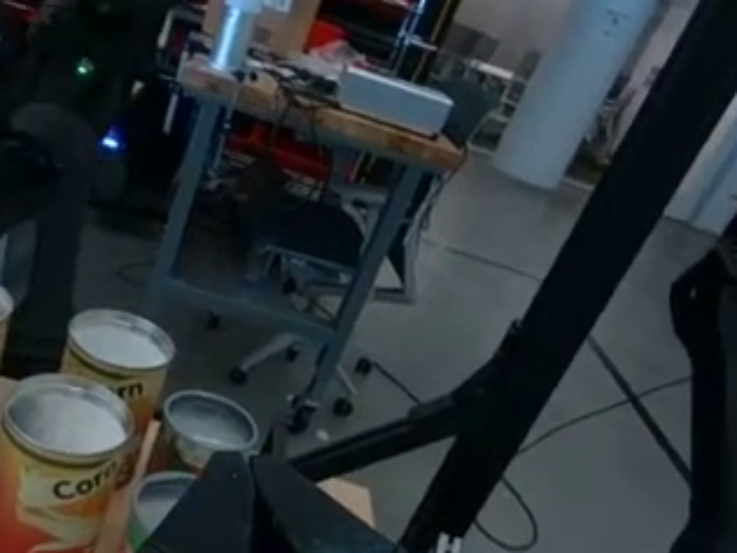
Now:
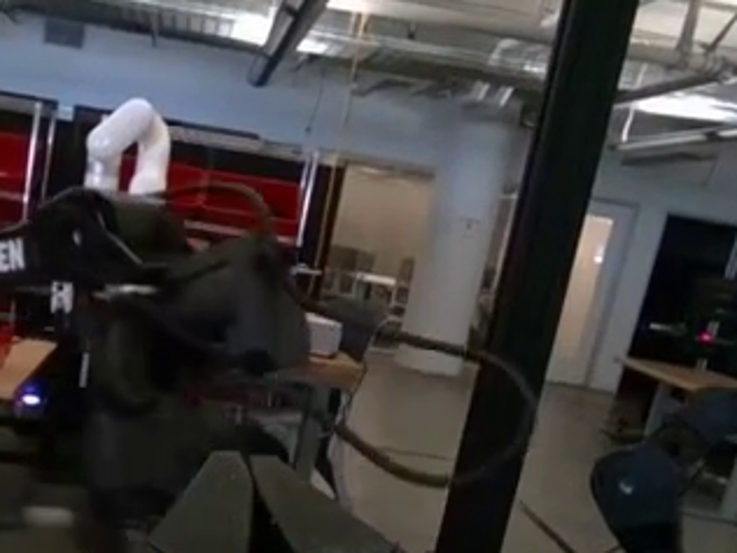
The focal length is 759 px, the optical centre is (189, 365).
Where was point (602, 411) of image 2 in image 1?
[700, 252]
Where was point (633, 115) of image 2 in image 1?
out of view
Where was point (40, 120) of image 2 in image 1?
out of view
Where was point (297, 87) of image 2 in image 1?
out of view
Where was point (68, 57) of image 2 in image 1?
out of view
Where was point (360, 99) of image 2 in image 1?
out of view
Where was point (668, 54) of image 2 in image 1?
out of view
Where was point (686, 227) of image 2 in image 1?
out of view
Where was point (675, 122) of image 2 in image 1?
out of view
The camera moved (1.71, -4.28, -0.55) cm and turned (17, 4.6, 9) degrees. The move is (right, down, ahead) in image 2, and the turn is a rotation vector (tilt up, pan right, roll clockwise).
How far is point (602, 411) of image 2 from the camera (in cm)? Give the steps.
Same point in image 1: (700, 252)
Lens distortion: too large to triangulate
Estimated depth ≈ 533.0 cm
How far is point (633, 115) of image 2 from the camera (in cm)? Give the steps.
Same point in image 1: out of view, so can't triangulate
Estimated depth ≈ 499.6 cm
